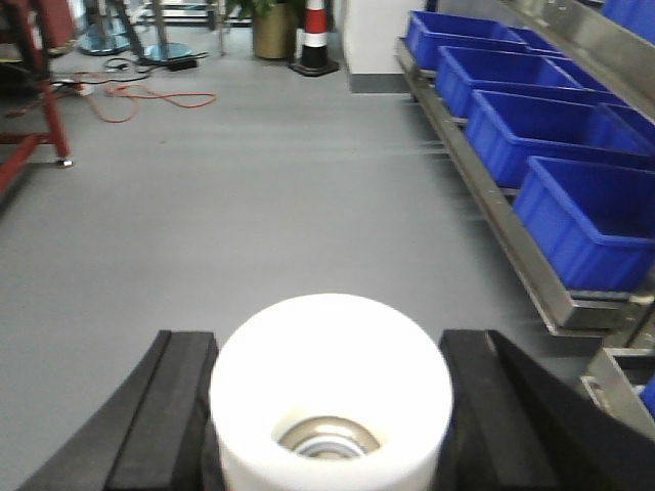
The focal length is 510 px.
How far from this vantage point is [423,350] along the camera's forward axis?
10.8cm

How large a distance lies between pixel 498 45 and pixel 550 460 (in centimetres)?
234.6

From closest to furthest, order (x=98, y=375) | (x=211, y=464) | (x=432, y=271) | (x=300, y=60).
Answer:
1. (x=211, y=464)
2. (x=98, y=375)
3. (x=432, y=271)
4. (x=300, y=60)

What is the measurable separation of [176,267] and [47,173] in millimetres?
826

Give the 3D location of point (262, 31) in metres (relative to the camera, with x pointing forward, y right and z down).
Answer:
(2.978, -0.382, -1.159)

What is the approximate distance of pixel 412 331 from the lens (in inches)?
4.39

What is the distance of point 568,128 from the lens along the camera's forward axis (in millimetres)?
1794

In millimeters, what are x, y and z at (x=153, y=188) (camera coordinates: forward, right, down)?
(2013, -693, -158)

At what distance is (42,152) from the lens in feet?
7.15

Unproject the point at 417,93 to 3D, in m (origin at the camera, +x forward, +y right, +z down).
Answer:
(2.167, 0.382, -0.578)

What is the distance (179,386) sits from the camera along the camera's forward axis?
0.329 feet

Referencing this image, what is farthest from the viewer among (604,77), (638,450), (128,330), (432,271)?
(432,271)

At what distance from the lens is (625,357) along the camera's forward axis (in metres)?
1.04

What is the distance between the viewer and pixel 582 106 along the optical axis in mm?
1748

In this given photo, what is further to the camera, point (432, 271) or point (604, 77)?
point (432, 271)

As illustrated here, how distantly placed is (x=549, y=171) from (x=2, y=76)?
2.56 meters

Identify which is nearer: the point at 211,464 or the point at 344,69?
the point at 211,464

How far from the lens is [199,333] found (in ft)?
0.39

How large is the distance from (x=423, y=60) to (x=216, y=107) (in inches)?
41.81

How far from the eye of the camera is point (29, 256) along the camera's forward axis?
5.545 ft

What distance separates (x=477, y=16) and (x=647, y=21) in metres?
1.69

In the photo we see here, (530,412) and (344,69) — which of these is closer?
(530,412)

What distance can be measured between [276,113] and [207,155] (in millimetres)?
512
